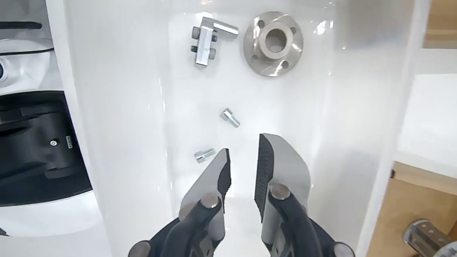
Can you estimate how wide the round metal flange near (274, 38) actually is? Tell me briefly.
Side to side, the width of the round metal flange near (274, 38) is about 5.9 centimetres.
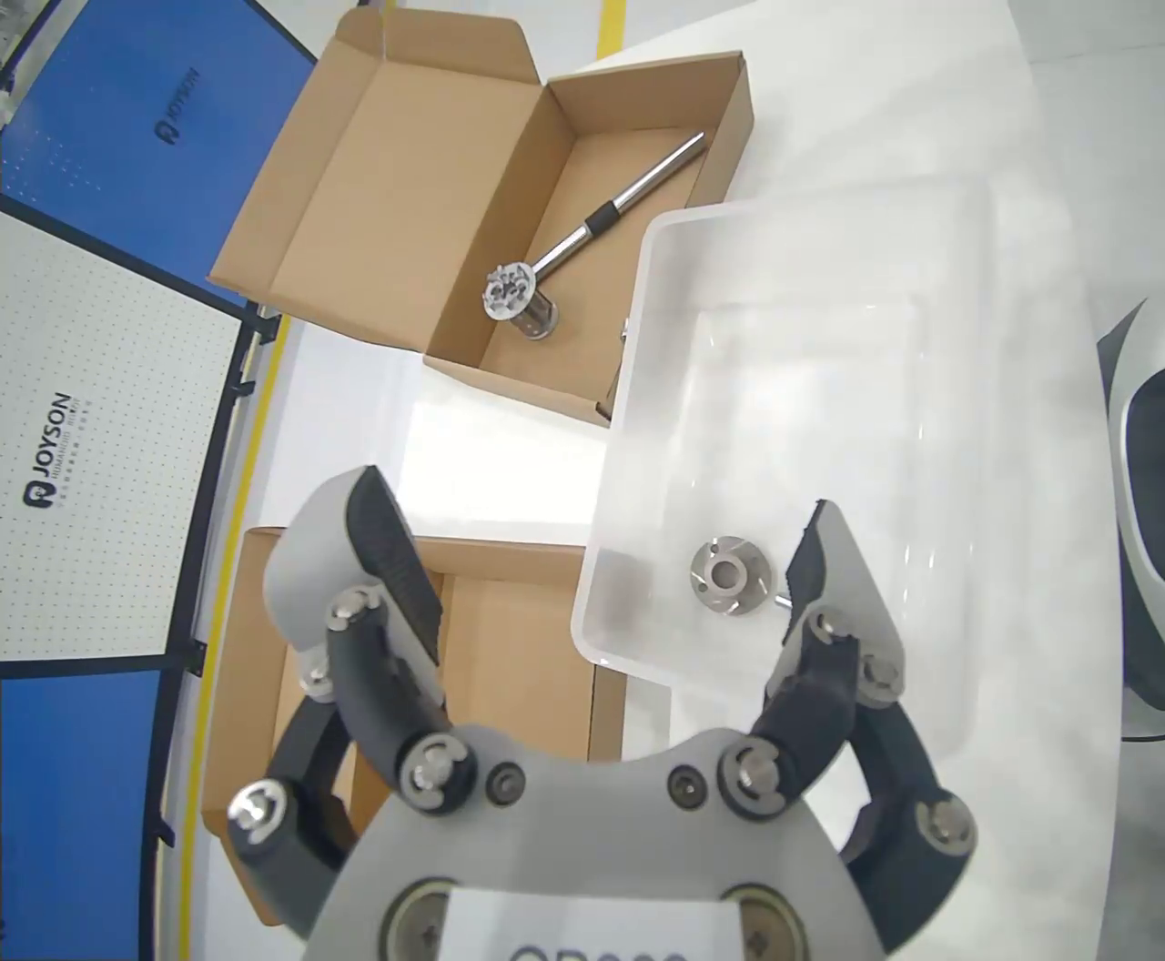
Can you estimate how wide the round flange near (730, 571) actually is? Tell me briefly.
Side to side, the width of the round flange near (730, 571) is about 5.5 centimetres.
